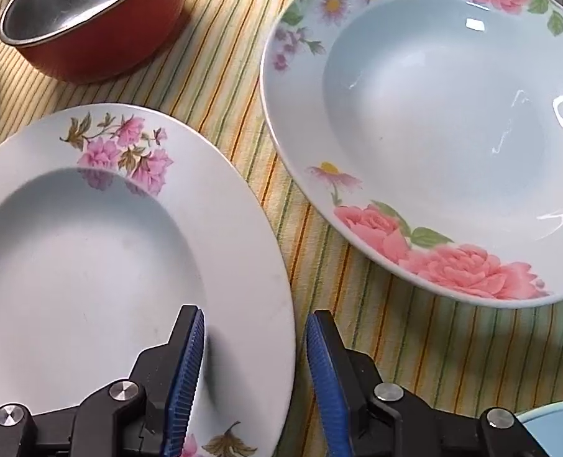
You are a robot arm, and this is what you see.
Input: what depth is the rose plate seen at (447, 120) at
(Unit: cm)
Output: about 16.0cm
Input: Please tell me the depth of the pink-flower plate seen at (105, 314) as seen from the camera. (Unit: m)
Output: about 0.149m
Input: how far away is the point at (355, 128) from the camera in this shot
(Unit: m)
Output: about 0.156m
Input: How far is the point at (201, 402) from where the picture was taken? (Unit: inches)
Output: about 4.7in
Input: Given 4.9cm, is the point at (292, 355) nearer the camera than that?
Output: no
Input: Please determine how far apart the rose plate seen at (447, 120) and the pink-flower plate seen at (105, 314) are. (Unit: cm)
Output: about 17.4cm
